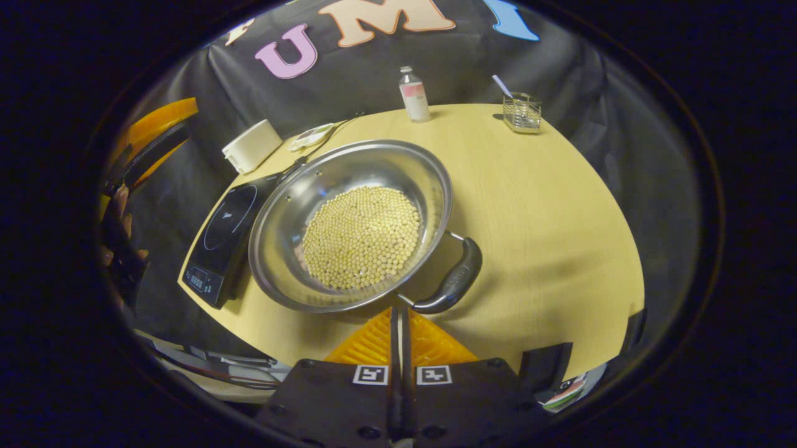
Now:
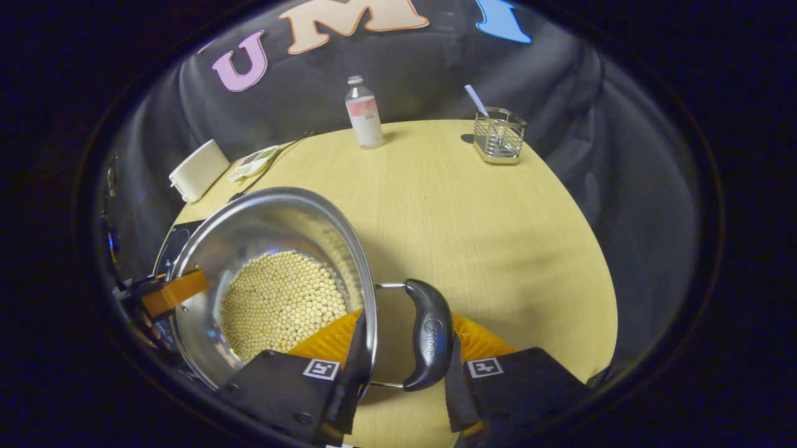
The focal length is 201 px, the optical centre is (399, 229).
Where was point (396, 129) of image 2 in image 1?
[438, 110]
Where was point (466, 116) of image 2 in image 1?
[495, 100]
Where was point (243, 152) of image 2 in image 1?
[293, 132]
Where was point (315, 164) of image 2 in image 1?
[374, 135]
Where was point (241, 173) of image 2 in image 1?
[300, 144]
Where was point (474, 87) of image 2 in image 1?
[500, 77]
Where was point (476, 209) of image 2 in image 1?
[510, 161]
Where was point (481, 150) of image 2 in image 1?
[509, 124]
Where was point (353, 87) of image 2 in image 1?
[405, 74]
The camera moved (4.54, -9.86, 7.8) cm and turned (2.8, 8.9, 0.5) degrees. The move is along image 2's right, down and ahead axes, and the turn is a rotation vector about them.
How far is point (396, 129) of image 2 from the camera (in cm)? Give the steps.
Match in image 1: (438, 110)
Lens distortion: too large to triangulate
Depth: about 47.8 cm
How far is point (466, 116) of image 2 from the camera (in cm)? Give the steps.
Match in image 1: (495, 100)
Lens distortion: too large to triangulate
Depth: about 50.1 cm
